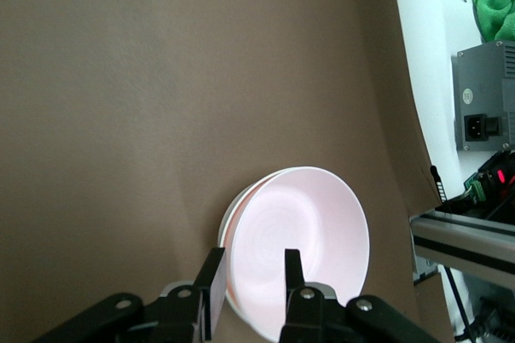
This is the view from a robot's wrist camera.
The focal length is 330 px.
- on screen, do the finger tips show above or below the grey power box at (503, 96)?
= Below.
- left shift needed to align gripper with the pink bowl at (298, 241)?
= No.
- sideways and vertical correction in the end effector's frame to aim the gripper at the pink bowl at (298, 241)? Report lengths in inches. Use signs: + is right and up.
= (1.1, -1.1)
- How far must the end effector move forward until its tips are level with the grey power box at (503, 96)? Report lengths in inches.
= 7.4
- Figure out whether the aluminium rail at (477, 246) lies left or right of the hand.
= right
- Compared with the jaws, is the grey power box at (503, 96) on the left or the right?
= right
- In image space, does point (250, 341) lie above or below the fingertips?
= Below.
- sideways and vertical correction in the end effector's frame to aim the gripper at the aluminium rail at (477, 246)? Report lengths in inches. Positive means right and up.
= (6.9, -1.2)
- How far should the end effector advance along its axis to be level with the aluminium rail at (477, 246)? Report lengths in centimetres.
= 10.3
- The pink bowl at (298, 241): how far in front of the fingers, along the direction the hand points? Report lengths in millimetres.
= 101
